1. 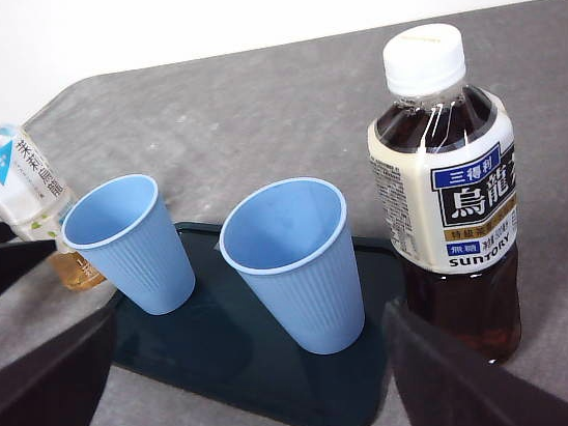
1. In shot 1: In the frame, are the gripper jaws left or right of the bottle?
left
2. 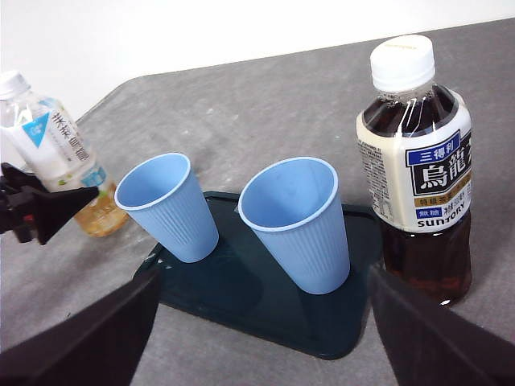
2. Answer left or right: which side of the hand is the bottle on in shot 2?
right
